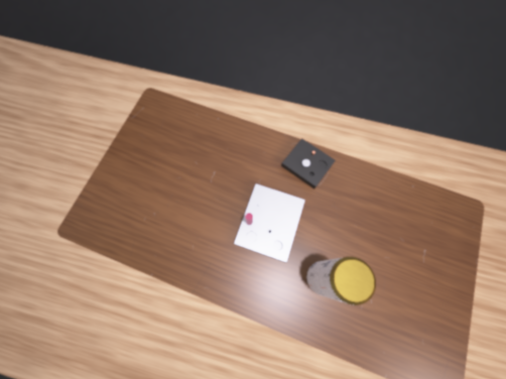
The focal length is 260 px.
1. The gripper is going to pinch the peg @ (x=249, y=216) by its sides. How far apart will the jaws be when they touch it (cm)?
~1.1 cm
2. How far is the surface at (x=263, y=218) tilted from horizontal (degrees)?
~0 deg
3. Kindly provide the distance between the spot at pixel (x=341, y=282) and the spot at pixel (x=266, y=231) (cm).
~16.1 cm
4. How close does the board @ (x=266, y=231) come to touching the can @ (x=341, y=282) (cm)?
~3.8 cm
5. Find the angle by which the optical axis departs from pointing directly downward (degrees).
~18 deg
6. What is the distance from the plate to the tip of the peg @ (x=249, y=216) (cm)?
~4.6 cm
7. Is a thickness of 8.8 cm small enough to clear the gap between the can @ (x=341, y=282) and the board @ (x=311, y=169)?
yes
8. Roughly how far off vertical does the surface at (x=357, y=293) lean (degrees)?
~90 deg
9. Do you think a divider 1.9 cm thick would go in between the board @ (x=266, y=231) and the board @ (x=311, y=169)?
yes
